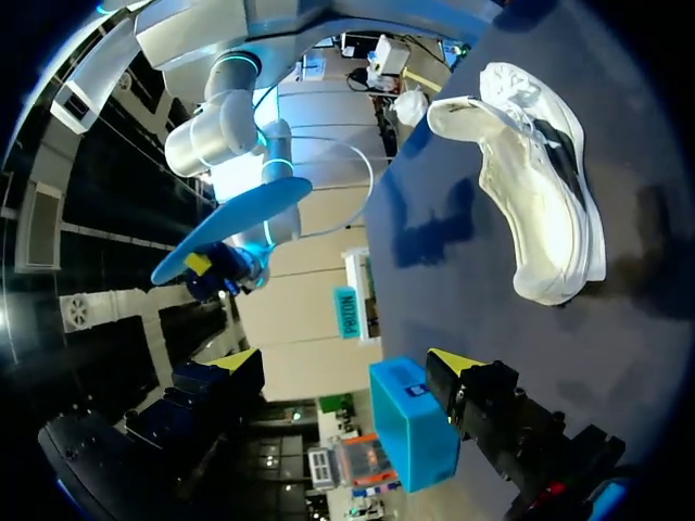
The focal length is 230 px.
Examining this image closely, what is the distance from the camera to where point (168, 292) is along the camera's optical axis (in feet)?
13.918

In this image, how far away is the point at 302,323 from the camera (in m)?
2.404

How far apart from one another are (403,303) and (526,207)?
0.584 metres

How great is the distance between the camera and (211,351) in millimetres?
5454

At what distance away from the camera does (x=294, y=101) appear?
6.891ft

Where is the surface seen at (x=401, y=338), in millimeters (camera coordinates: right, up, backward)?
(197, -257, -772)

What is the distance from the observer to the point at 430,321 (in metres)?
0.553

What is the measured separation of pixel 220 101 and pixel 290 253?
1.979m

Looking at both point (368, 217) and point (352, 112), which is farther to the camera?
point (352, 112)

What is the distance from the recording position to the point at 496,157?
172mm

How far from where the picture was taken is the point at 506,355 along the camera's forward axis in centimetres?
28.5

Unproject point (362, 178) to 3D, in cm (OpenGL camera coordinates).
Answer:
(16.9, 89.8, -224.1)

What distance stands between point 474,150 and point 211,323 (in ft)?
23.542

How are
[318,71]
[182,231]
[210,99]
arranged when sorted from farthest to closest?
[182,231], [318,71], [210,99]

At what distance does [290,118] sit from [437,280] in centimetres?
245.0

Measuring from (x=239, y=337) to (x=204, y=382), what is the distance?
282.69 inches

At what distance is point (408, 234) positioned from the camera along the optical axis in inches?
24.86

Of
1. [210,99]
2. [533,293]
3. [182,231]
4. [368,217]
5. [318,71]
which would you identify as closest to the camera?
[533,293]

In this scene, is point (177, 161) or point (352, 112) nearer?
point (177, 161)

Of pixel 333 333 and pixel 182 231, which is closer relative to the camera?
pixel 333 333

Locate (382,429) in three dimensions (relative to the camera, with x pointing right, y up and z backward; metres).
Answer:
(0.141, -0.622, -0.704)

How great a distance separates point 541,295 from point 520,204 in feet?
0.328

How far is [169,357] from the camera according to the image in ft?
12.476
